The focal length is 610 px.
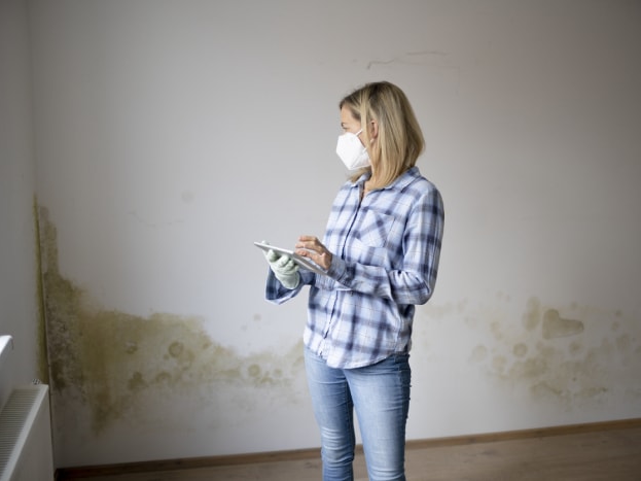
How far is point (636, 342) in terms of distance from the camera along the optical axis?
284 centimetres

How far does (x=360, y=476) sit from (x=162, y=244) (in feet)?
3.89

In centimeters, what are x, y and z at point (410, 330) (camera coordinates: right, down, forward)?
(24, 24, 161)

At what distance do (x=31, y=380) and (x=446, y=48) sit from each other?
196 cm

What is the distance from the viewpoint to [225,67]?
89.6 inches

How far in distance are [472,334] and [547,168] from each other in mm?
787

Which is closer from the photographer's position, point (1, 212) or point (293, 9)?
point (1, 212)

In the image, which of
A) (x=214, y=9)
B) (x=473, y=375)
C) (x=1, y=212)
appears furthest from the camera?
(x=473, y=375)

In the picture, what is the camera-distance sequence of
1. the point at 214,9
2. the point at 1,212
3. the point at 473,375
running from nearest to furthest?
the point at 1,212
the point at 214,9
the point at 473,375

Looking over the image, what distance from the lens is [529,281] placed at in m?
2.67

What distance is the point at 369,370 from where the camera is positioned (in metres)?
1.54

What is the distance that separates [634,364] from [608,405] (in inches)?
9.0

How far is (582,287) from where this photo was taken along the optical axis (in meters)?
2.74

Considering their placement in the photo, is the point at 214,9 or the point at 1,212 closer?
the point at 1,212

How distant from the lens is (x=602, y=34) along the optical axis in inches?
103

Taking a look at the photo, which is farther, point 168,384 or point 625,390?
point 625,390

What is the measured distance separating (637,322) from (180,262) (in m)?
2.09

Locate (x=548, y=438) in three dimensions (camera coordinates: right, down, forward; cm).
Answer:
(104, 90, 277)

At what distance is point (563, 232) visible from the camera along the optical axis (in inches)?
106

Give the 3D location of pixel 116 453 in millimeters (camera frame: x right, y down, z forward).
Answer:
(-794, 830, 2392)

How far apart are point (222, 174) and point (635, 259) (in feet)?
6.24

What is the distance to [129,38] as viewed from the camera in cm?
219

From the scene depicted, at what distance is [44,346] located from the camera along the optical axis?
2.24m
